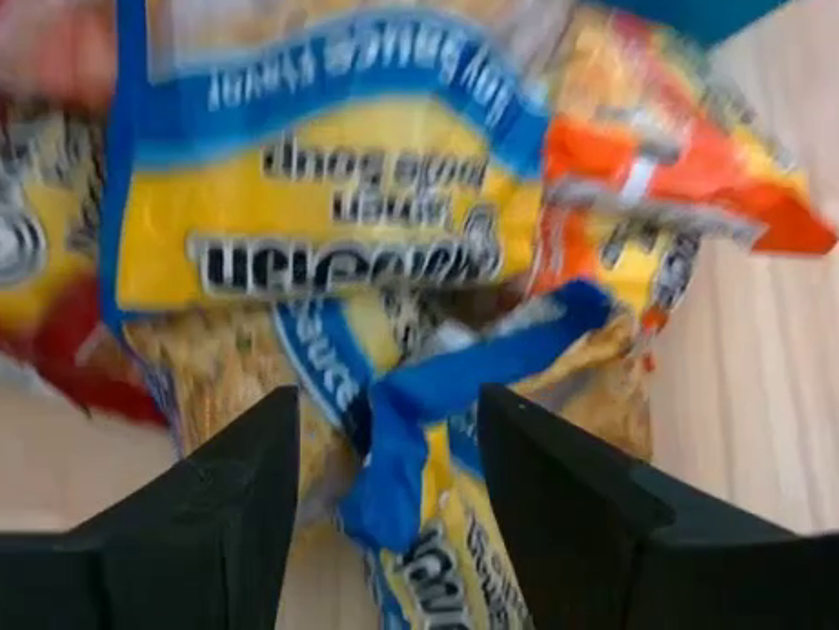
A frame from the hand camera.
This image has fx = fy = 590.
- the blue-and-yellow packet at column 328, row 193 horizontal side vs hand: left
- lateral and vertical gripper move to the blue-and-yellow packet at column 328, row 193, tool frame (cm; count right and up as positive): [-1, 3]
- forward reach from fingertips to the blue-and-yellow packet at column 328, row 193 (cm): 4
